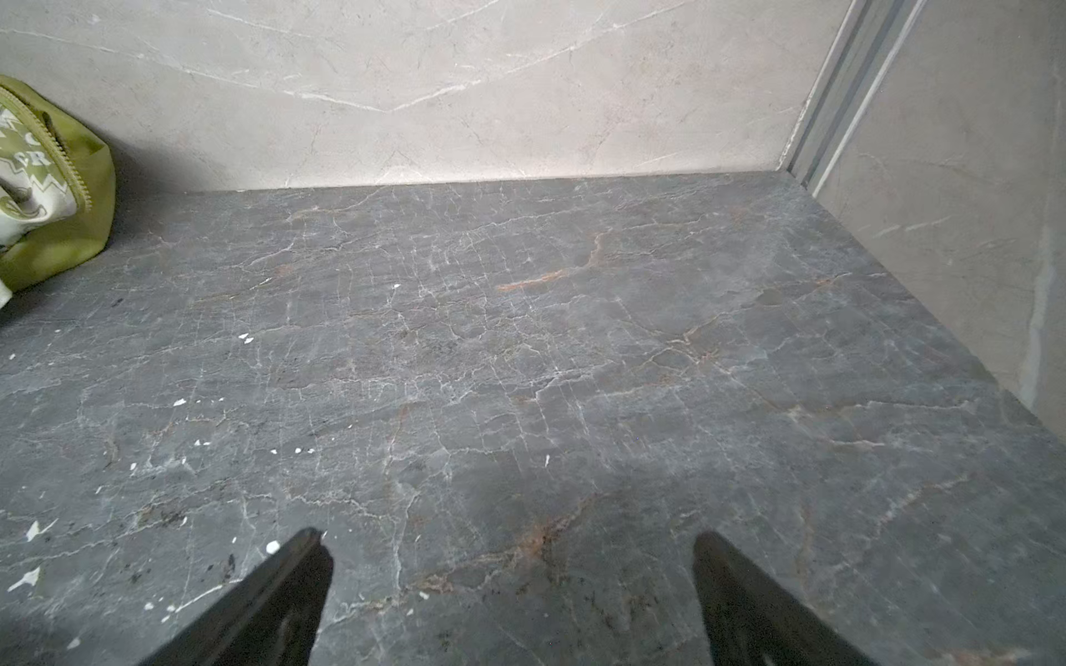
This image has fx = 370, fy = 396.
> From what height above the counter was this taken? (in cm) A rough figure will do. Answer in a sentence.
It's 19 cm up.
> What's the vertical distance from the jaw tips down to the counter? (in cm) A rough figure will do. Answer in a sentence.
I'd estimate 8 cm.
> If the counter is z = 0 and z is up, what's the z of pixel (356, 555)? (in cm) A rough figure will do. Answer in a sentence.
Its height is 0 cm.
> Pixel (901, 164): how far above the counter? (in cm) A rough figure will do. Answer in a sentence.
It's 4 cm up.
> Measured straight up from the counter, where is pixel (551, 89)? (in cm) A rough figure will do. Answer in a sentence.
It's 7 cm up.
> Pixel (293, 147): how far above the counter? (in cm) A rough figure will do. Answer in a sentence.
Its height is 3 cm.
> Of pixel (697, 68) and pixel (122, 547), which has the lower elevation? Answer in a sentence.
Pixel (122, 547) is lower.
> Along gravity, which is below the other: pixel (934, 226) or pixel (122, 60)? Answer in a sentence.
It's pixel (934, 226).
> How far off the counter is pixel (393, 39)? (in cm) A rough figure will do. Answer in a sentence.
It's 11 cm up.
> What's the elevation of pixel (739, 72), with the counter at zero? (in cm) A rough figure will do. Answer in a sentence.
Its height is 8 cm.
